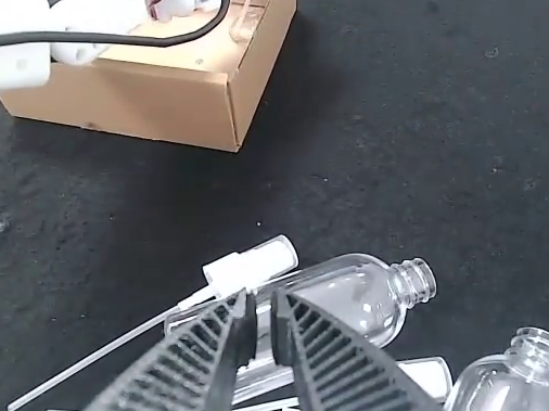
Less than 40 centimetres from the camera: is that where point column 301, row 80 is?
Yes.
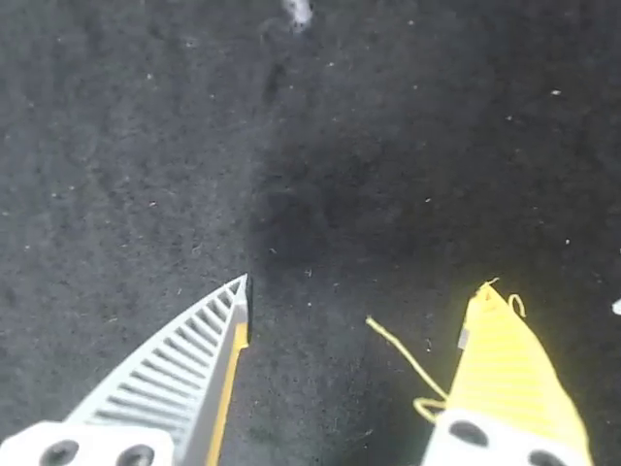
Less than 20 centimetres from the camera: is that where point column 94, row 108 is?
Yes.
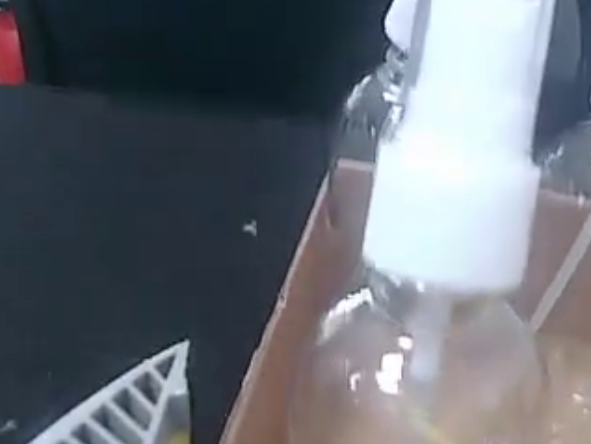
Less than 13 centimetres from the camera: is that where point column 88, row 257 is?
No.
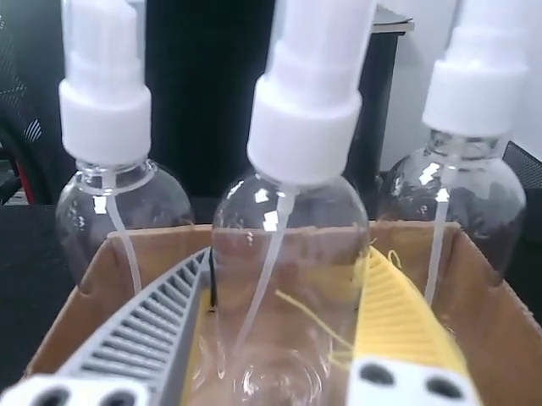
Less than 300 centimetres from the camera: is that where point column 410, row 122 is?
Yes.
